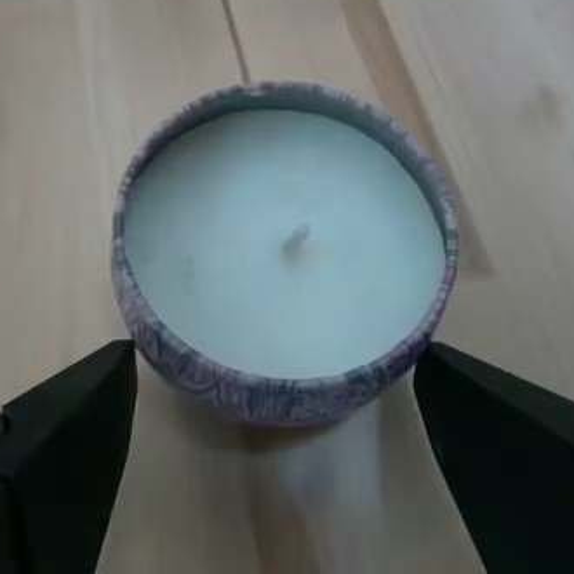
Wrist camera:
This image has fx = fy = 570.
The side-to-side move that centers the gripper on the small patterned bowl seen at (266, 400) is 0.4 centimetres left.
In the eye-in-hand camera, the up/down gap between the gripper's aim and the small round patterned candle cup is 2.4 centimetres up.
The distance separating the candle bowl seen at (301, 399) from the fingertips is 2.2 centimetres.
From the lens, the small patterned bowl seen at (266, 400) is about 8.8 centimetres away.
